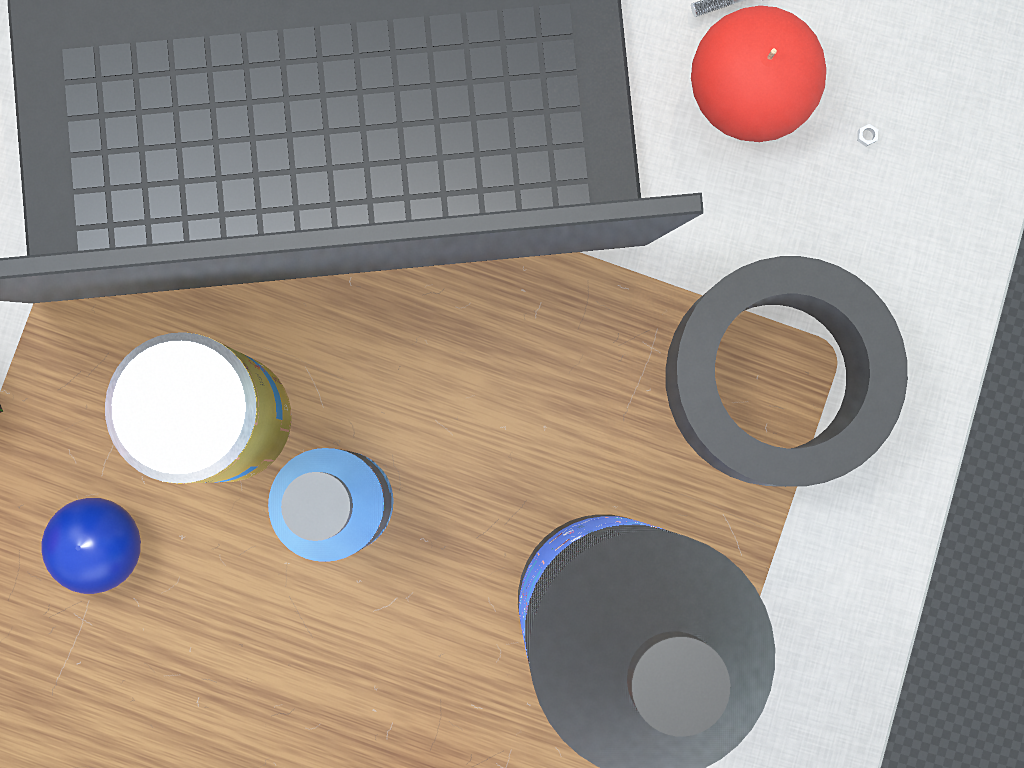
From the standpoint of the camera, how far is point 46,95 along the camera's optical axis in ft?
2.482

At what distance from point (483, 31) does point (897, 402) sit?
0.282 metres

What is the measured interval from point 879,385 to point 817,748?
0.192 meters

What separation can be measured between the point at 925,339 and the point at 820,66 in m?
0.154

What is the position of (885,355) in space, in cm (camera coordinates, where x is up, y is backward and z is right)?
(1.4, -71.8, 18.3)

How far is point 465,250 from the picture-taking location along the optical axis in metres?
0.656

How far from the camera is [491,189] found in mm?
757

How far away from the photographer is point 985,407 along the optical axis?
1.539 metres

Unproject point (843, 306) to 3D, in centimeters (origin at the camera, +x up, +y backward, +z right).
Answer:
(3.8, -71.9, 16.2)

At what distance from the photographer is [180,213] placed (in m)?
0.753

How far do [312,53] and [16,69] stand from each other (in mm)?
153

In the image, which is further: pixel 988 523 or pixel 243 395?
pixel 988 523

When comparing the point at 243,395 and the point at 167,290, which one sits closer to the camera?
the point at 243,395

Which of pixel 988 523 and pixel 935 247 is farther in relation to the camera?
pixel 988 523

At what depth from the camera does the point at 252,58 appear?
758mm

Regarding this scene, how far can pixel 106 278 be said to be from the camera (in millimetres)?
614

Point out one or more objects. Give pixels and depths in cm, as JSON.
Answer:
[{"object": "laptop", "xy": [317, 140], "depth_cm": 75.6}, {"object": "bottle", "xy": [329, 503], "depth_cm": 64.0}]

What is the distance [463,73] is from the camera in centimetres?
75.9
